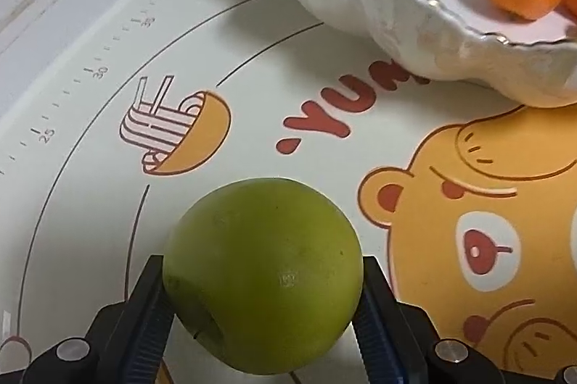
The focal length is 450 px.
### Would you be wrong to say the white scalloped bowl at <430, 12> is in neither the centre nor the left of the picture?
no

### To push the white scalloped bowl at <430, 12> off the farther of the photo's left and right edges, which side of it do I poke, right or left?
right

